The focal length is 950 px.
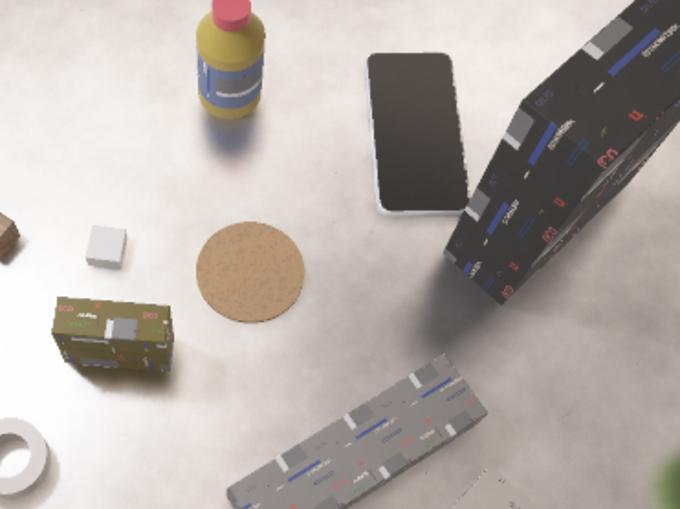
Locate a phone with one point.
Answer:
(416,134)

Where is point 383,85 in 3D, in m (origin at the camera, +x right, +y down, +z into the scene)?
(0.037, -0.145, 0.833)

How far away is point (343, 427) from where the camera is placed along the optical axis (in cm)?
67.4

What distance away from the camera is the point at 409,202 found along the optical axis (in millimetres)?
788

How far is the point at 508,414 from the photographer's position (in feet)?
2.402

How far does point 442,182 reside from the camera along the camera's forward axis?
2.623 feet

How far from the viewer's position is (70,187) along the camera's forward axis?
0.768 metres

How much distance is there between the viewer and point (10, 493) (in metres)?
0.643

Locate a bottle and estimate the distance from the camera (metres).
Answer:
[230, 55], 0.737 metres

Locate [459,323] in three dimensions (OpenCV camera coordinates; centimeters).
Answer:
(9.1, 5.4, 75.8)

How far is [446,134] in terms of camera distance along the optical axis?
81.9cm

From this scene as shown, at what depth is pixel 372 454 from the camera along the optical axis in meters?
0.669
